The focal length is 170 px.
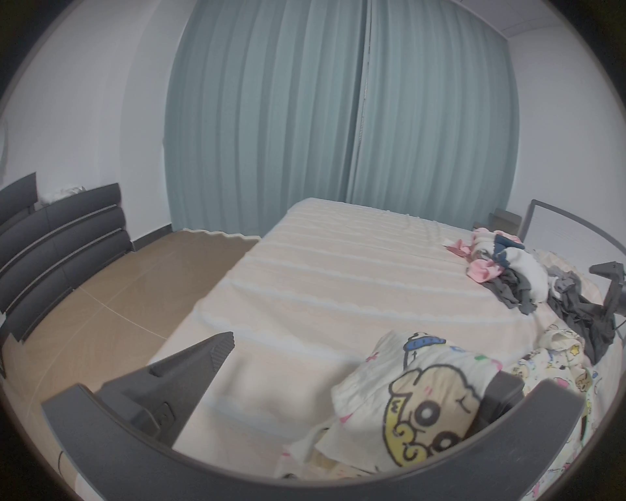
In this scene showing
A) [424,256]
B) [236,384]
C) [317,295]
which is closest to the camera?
[236,384]

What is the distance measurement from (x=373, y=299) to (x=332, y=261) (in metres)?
0.120

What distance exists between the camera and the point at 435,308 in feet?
0.720

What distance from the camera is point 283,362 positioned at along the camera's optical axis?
5.55 inches

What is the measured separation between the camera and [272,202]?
1299 mm

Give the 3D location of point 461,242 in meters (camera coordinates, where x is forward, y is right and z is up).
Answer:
(0.440, 0.487, 0.025)

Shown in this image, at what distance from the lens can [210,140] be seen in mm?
1073

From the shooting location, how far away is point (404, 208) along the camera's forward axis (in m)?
1.220

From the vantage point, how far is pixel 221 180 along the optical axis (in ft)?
4.039

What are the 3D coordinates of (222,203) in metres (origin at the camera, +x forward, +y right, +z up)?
(1.322, -0.771, 0.404)

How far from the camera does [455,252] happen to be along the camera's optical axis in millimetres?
455

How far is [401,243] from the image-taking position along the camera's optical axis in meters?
0.470

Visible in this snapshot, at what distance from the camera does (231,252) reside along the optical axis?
1.202 m

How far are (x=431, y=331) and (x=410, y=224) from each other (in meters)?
0.666

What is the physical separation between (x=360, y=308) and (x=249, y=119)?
141.7cm

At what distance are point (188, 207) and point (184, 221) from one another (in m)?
0.163

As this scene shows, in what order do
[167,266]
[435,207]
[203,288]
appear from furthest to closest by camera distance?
[435,207] → [167,266] → [203,288]

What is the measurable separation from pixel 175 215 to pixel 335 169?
1.541 metres

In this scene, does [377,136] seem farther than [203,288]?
Yes

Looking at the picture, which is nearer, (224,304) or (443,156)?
(224,304)

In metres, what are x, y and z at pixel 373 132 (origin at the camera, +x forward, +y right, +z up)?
(1.004, 0.433, 0.830)

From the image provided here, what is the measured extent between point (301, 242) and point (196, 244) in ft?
4.123

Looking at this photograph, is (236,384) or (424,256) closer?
(236,384)
